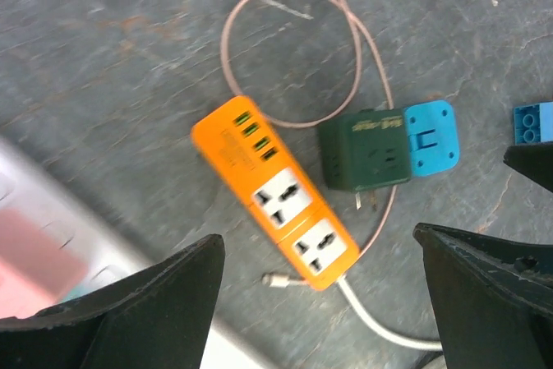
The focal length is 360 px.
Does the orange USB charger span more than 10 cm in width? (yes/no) No.
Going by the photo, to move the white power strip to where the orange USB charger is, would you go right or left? right
